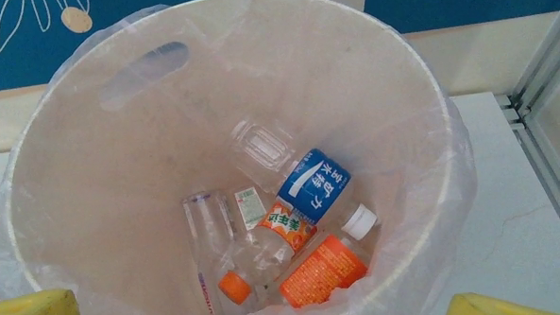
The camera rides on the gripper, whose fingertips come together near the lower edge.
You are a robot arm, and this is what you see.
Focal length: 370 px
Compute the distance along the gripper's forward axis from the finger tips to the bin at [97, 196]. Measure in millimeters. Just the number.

190

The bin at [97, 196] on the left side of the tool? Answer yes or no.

Yes

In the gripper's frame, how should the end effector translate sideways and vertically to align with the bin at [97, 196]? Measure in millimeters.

131 left, 76 down

